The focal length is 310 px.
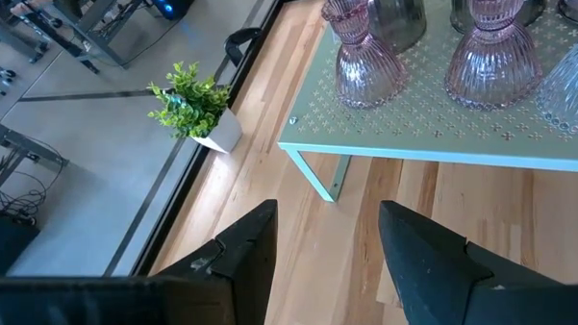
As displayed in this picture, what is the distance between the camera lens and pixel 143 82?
2900 mm

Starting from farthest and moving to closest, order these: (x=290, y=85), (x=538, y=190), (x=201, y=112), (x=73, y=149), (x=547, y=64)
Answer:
1. (x=73, y=149)
2. (x=290, y=85)
3. (x=201, y=112)
4. (x=538, y=190)
5. (x=547, y=64)

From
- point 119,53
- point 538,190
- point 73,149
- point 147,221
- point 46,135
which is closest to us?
point 538,190

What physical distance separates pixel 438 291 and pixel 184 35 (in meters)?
3.470

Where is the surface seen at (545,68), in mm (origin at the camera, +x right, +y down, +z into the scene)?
(206, -75, 241)

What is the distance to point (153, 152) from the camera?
2.231 metres

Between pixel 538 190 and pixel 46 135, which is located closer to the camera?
pixel 538 190

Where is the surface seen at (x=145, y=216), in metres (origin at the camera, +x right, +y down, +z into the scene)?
(-0.868, 0.329, 1.905)

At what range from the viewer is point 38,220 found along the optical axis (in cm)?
238.6

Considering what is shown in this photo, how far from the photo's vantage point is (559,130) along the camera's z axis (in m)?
0.213

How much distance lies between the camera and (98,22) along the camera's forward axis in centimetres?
292.5

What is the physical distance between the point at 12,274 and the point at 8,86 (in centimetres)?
360.3

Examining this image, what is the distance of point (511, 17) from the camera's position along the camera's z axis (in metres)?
0.198

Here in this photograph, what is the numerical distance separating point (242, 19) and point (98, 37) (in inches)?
54.68

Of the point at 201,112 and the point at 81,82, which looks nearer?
the point at 201,112

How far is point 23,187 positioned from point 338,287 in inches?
126.86

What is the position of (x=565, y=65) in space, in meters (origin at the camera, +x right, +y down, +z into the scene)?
(0.195, -0.068, 0.212)

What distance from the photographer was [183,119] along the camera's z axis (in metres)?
0.504

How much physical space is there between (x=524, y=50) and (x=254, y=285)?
25.2 cm

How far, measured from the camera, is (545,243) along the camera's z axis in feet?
0.998

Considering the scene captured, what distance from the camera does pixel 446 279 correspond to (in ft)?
0.207

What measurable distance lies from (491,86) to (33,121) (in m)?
4.477

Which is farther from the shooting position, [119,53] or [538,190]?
[119,53]
